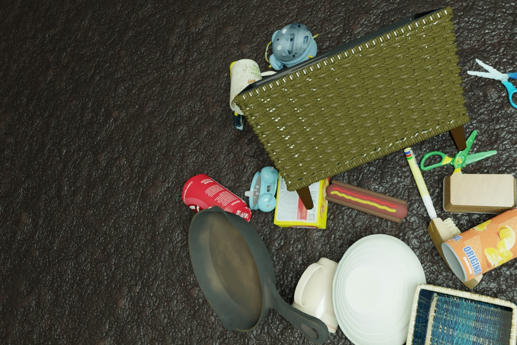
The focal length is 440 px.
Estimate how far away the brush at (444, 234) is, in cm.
69.4
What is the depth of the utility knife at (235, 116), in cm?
97.7
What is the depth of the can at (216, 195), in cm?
88.7
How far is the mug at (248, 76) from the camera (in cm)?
93.8
